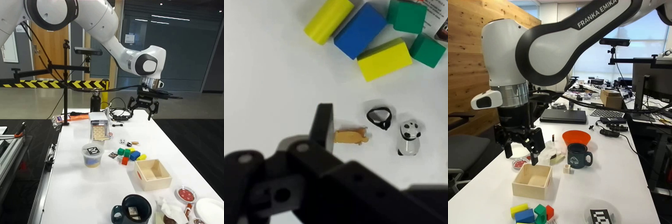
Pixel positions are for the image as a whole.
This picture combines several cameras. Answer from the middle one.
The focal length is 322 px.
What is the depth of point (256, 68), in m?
0.396
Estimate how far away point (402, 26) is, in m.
0.335
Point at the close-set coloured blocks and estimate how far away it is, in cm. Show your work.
Pixel: (368, 23)
Edge pixels: (342, 51), (378, 11)
Span in the image = √((378 − 342)² + (51 − 11)²) = 54 px
Real span ≈ 6.0 cm
Depth = focal length × real span / span in the image = 322 × 6.0 / 54 = 35.8 cm
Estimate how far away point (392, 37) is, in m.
0.399
